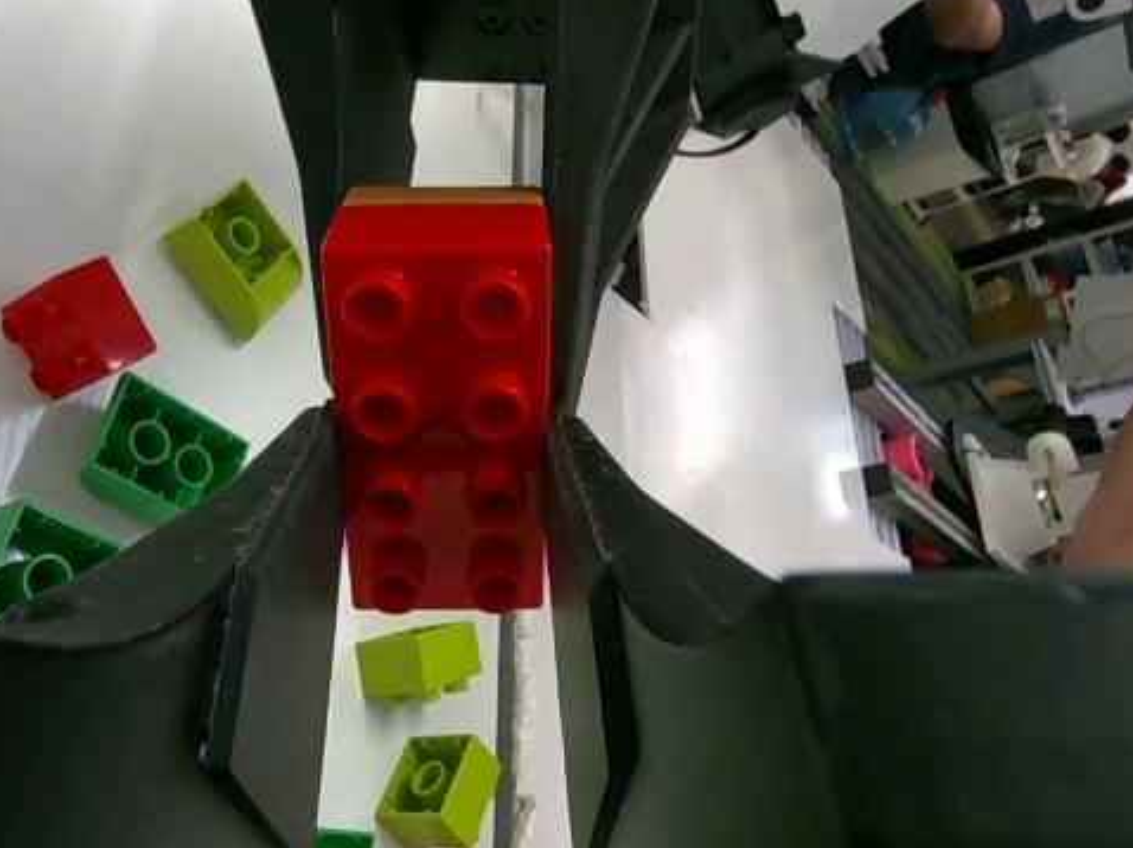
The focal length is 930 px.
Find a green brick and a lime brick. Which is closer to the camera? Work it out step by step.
Green brick: at (159, 455), depth ≈ 27.5 cm
Lime brick: at (418, 662), depth ≈ 32.0 cm
Comparison: 27.5 < 32.0
Answer: green brick
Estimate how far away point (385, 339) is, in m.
0.13
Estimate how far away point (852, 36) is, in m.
0.46
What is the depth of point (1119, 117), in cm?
427.8
